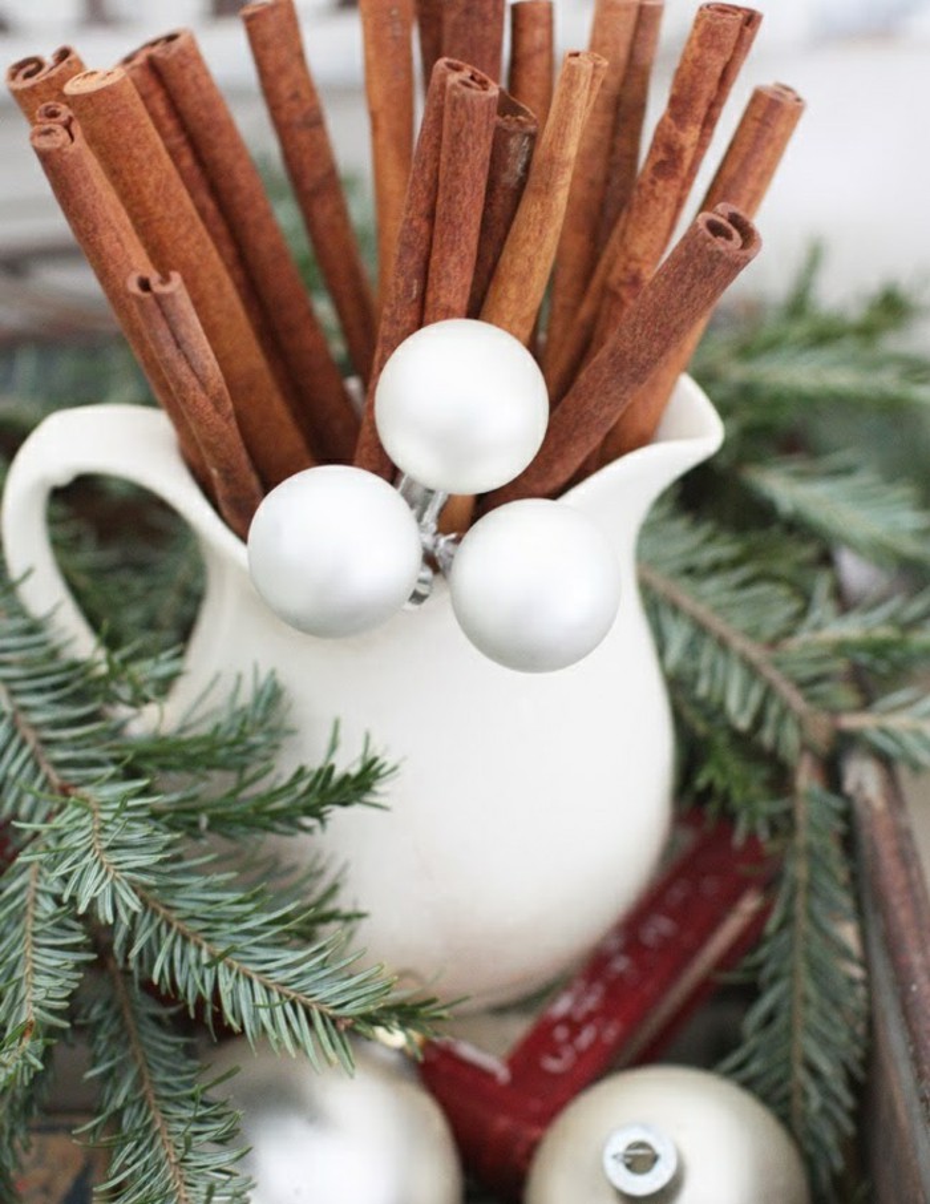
[INFO] the white ornament ball seen at column 461, row 407 width estimate: 30 mm
[INFO] the ornament cap seen at column 639, row 1160 est. width: 15 mm
[INFO] the matte white ball ornament seen at column 666, row 1143 depth: 398 mm
